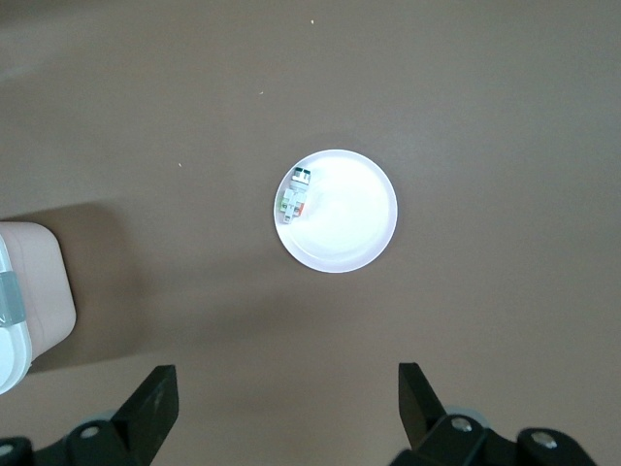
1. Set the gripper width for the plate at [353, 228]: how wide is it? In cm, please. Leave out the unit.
18.5
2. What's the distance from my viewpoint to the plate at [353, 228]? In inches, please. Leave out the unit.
22.7
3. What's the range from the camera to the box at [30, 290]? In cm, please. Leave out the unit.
50.1
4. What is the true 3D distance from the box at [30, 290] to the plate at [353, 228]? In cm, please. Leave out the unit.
45.8
